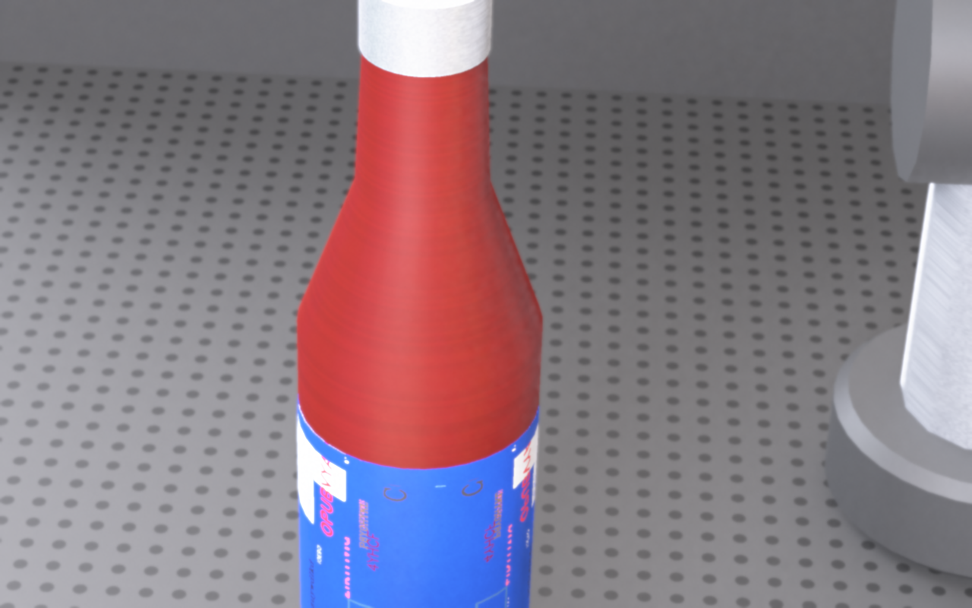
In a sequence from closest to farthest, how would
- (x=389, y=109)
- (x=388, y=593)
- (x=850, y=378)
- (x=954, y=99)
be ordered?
(x=389, y=109)
(x=388, y=593)
(x=954, y=99)
(x=850, y=378)

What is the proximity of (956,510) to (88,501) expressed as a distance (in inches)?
10.23

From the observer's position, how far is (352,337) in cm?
60.4

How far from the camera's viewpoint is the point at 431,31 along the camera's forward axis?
0.57 meters

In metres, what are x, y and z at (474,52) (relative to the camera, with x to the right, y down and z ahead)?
(-0.003, -0.056, 0.575)

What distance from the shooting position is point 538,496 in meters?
0.79

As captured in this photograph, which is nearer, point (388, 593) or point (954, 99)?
point (388, 593)

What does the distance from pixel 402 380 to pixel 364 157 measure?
53mm

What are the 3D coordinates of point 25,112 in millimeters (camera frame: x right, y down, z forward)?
(-174, -72, 972)

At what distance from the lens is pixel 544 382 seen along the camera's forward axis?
840mm

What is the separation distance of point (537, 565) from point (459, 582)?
12.8cm

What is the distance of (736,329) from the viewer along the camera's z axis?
868 millimetres

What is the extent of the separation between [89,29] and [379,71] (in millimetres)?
439

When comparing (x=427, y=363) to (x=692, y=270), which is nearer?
(x=427, y=363)

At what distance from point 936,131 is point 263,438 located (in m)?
0.24

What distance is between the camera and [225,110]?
97.7 centimetres

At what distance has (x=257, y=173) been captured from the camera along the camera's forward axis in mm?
941

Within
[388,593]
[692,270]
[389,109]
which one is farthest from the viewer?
[692,270]

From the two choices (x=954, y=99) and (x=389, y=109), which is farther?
(x=954, y=99)

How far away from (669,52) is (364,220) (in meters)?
0.41

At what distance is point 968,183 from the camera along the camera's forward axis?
711 millimetres

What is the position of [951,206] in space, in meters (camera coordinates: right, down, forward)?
(0.131, -0.028, 0.728)

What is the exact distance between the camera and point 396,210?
593mm
